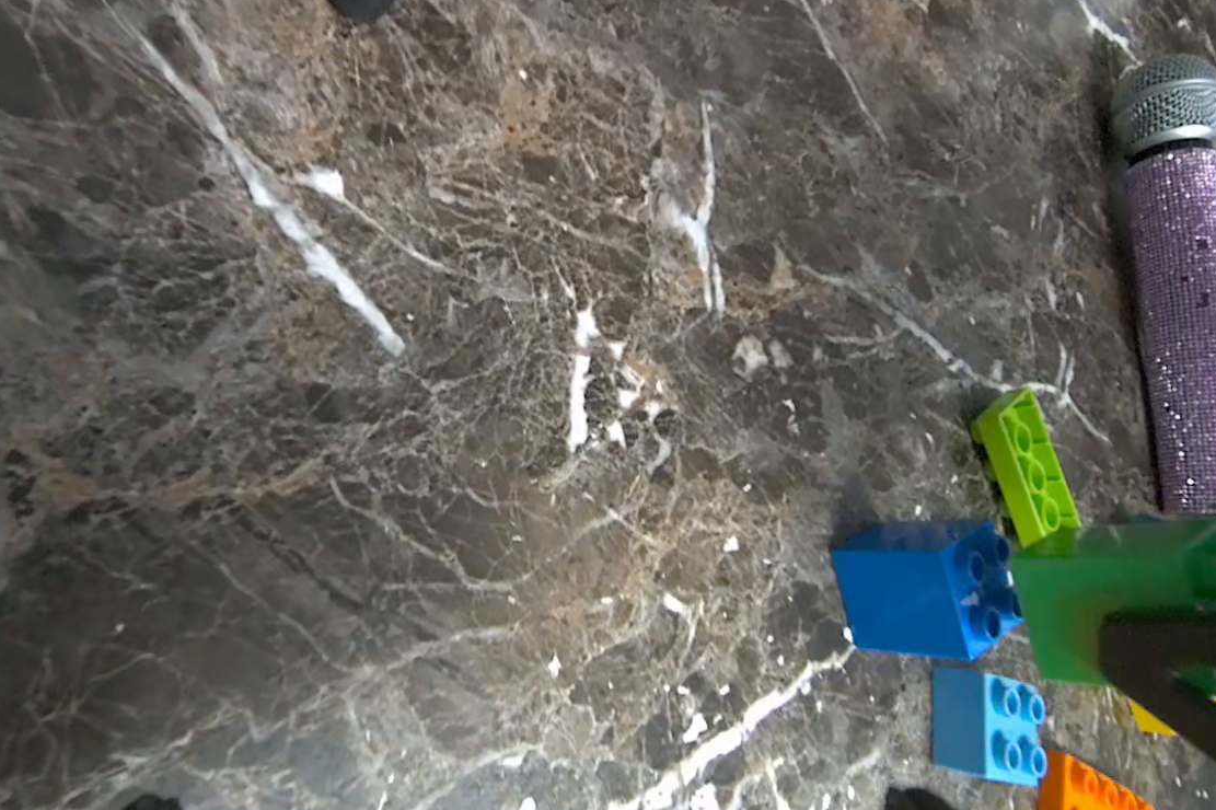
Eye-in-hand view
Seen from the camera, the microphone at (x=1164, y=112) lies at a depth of 401mm.
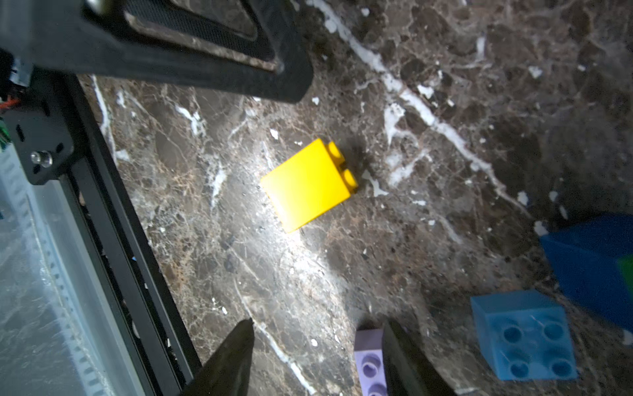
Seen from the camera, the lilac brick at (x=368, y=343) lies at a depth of 132mm.
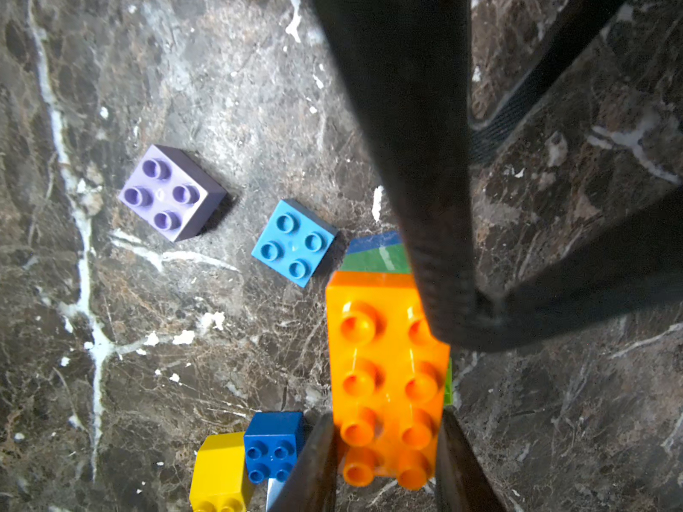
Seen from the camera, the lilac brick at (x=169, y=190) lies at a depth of 140mm.
